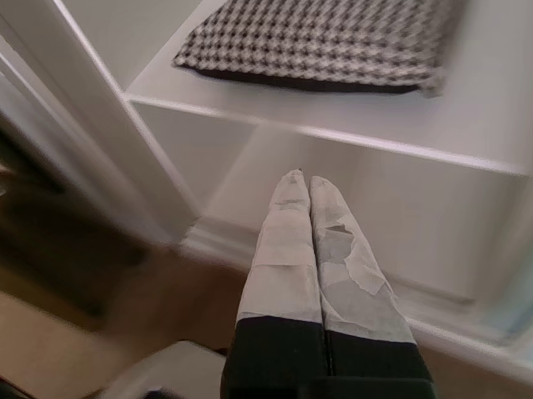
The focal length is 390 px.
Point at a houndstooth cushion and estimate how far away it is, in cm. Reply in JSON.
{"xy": [309, 38], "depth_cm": 54.6}
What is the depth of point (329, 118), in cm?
60.5
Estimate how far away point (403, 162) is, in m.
1.061
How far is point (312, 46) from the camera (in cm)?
54.3
